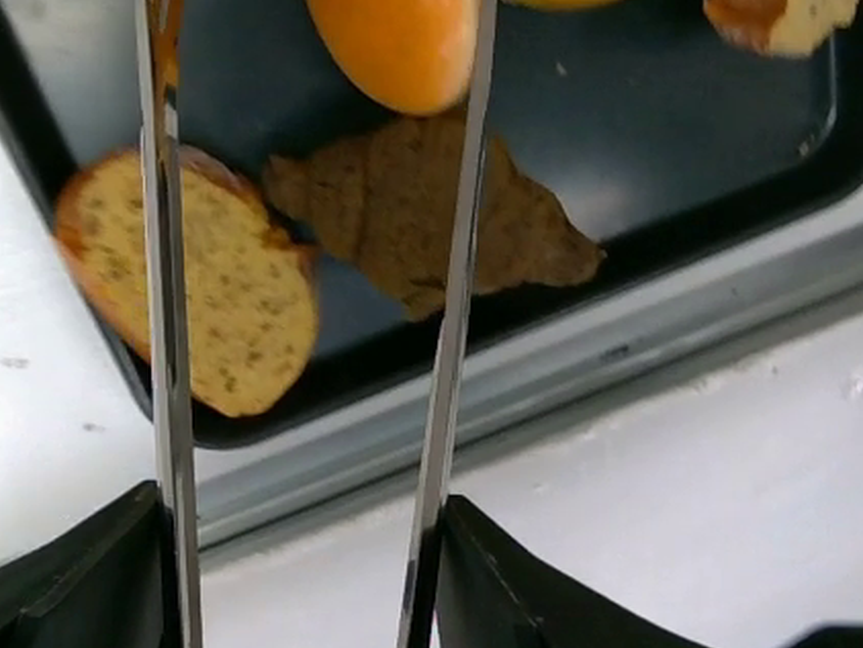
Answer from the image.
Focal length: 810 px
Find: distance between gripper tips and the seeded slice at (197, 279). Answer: roughly 161mm
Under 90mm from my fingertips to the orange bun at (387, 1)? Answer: no
